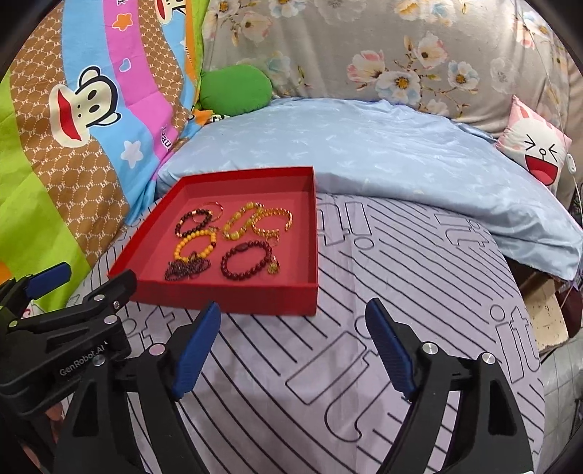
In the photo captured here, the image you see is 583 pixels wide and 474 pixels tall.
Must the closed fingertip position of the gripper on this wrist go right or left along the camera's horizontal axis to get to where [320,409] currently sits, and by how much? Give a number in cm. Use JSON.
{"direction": "right", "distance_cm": 2.1}

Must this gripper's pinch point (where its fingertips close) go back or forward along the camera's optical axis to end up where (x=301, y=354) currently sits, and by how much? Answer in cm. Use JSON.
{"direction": "forward", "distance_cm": 5.4}

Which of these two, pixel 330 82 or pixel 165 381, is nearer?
pixel 165 381

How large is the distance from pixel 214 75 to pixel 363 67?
668 millimetres

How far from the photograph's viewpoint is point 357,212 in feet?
1.08

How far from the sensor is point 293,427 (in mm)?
135

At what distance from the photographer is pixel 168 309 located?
22.2 centimetres

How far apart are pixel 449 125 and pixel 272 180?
925 mm

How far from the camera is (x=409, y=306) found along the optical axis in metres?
0.21

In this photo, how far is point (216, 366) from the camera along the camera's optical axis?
17.6 centimetres

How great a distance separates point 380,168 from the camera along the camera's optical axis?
378mm

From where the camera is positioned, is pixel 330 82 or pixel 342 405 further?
pixel 330 82

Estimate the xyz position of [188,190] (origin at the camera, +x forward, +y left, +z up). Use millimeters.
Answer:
(385, 196, 104)

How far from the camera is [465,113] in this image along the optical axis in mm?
721

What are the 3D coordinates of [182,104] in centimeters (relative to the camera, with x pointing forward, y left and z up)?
(53.6, 33.8, 43.2)

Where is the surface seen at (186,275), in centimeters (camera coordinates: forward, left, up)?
(25.4, 13.1, -3.7)

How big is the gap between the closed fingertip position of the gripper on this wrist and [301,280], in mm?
116

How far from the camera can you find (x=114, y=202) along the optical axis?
0.33m

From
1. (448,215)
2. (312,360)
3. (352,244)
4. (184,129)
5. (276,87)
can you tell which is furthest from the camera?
(276,87)

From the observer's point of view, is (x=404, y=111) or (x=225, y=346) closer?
(x=225, y=346)

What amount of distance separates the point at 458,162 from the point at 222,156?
0.57 metres

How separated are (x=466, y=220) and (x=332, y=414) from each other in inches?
14.66

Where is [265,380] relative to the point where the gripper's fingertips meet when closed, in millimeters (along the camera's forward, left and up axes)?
(37, 24, -78)

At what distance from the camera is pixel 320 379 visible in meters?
0.17

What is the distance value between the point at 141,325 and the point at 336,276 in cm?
23.3

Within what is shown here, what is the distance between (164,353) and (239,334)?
0.14 metres

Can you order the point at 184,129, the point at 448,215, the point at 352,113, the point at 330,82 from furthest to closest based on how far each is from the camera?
the point at 330,82, the point at 352,113, the point at 184,129, the point at 448,215
